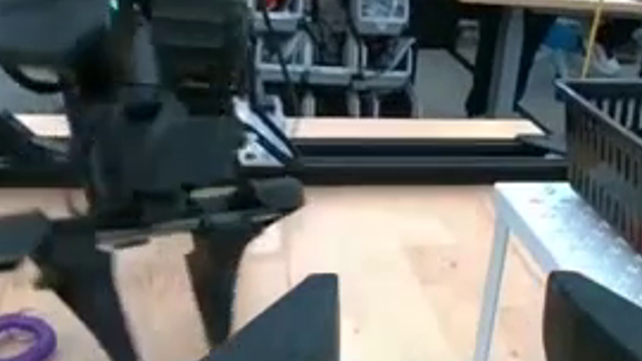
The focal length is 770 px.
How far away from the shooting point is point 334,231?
0.62 meters

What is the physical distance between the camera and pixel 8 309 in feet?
1.64

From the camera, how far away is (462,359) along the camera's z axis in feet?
1.55

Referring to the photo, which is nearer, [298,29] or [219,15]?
[219,15]

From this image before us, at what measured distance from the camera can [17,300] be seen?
0.51m

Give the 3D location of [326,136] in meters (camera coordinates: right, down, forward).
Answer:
(0.007, -0.046, 0.798)

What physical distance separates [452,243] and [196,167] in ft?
0.99

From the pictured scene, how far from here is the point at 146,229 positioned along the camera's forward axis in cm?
40.7

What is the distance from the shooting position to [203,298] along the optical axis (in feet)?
1.42

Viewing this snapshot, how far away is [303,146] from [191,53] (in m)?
0.37

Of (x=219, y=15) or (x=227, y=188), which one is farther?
(x=227, y=188)

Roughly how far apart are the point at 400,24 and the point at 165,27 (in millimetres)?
1995

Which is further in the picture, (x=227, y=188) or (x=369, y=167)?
(x=369, y=167)

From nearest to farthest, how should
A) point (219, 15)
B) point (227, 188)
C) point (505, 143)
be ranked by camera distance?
1. point (219, 15)
2. point (227, 188)
3. point (505, 143)

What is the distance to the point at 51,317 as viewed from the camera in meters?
0.50

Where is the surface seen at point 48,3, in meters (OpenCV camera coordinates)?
(-0.118, -0.077, 0.339)

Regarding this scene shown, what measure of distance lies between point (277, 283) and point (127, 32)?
245 millimetres

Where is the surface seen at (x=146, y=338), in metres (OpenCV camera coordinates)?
(-0.107, 0.097, 0.480)

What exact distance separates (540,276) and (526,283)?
1.9 cm

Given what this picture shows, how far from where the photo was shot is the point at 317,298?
9.5cm

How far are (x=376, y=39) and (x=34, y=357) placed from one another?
2.00 meters

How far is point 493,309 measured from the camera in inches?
15.57

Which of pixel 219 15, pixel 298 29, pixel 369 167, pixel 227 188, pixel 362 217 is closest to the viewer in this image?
pixel 219 15
